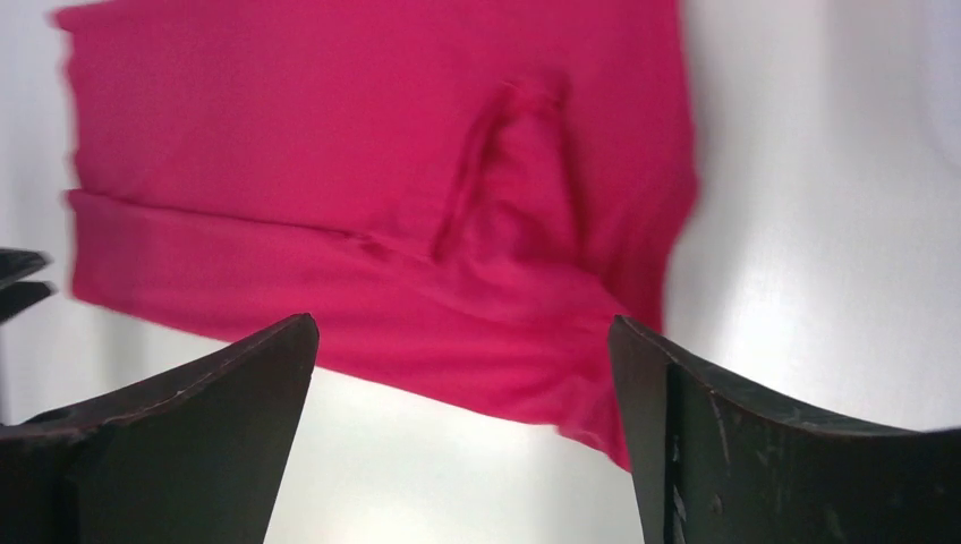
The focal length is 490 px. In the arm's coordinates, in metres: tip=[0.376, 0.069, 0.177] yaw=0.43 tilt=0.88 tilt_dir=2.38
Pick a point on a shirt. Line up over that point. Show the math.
Shirt: pixel (375, 193)
Where the gripper would land: (576, 279)
Offset right in the image ≈ -0.146 m
Offset up in the image ≈ 0.057 m
Image right, in the arm's axes = (cos(yaw), sin(yaw)) = (cos(0.43), sin(0.43)) = (0.909, 0.417)
Image up, in the arm's axes = (-sin(yaw), cos(yaw)) = (-0.417, 0.909)
Move = offset right × image right + offset up × image up = -0.146 × (0.909, 0.417) + 0.057 × (-0.417, 0.909) = (-0.156, -0.009) m
Target = tip + move = (0.376, 0.069) + (-0.156, -0.009) = (0.220, 0.060) m
Length of the move = √((-0.156)² + (-0.009)²) = 0.156 m
Lined up already (within 0.02 m)? 0.156 ≥ 0.02, so no
